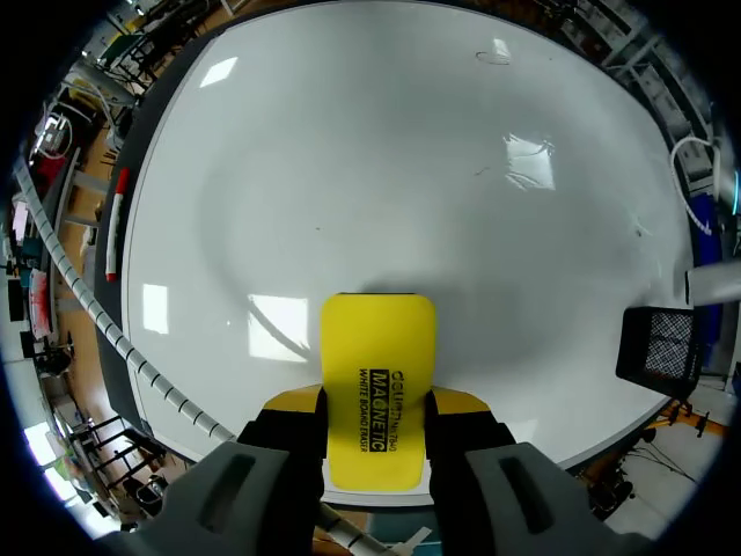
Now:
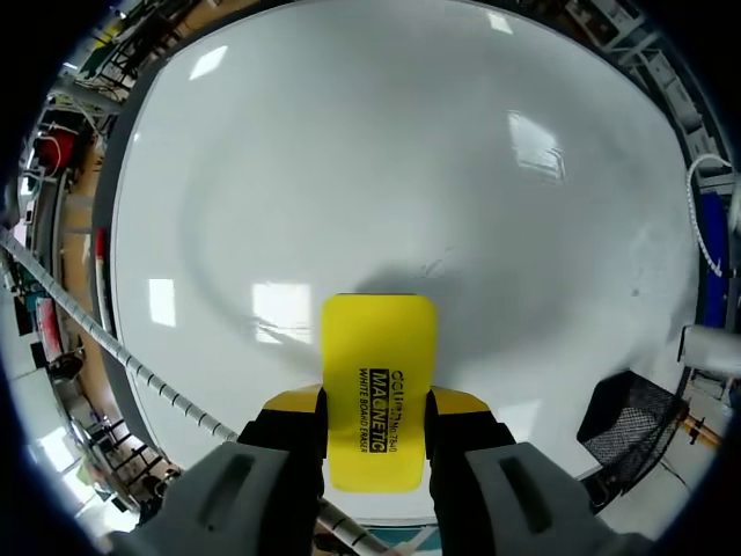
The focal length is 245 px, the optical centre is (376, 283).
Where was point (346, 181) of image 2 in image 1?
[410, 109]
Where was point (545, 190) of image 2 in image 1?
[554, 138]
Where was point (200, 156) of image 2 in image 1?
[269, 89]
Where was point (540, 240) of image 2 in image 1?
[556, 169]
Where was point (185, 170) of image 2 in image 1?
[251, 99]
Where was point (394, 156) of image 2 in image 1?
[445, 100]
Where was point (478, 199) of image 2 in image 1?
[508, 134]
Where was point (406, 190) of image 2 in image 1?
[457, 121]
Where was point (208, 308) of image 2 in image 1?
[259, 206]
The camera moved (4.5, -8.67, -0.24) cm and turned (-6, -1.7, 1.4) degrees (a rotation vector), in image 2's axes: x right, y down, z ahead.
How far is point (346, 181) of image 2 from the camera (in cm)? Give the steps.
Same point in image 1: (410, 109)
Lens distortion: too large to triangulate
Estimated depth ≈ 13.8 cm
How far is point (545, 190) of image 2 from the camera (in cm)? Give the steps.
Same point in image 1: (554, 138)
Lens distortion: too large to triangulate
Estimated depth ≈ 13.2 cm
